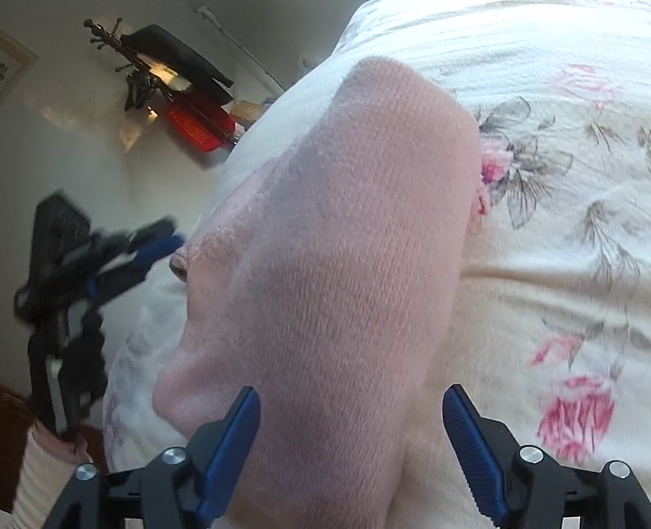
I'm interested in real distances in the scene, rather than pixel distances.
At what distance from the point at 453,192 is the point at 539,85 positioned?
179 mm

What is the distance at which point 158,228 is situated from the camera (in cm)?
31.0

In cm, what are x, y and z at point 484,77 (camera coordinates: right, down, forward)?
(15.3, -19.5, 26.3)

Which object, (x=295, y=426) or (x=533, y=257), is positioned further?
(x=533, y=257)

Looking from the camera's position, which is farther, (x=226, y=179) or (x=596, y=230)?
(x=226, y=179)

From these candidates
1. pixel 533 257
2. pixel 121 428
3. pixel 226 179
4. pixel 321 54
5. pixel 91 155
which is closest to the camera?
pixel 533 257

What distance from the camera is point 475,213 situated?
0.653 feet

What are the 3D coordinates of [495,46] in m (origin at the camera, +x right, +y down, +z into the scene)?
(0.191, -0.269, 0.288)

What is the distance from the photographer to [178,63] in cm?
139.1

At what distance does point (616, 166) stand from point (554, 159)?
0.156ft

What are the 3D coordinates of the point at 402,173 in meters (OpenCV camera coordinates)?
(0.035, -0.042, 0.144)

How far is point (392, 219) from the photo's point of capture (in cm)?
14.0

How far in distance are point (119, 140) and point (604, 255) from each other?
2251mm

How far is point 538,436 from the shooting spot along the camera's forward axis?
0.389ft

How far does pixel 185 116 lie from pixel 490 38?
186.7cm

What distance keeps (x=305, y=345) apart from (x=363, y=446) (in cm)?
5.0

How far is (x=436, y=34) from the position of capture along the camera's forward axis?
38.6 cm

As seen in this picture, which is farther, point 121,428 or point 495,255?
point 121,428

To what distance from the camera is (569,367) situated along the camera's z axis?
0.413 feet

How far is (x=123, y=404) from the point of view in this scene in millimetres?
415

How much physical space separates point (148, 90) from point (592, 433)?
2.117 m

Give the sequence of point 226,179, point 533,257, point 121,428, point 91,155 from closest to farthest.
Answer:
point 533,257
point 121,428
point 226,179
point 91,155

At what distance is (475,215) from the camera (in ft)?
0.651
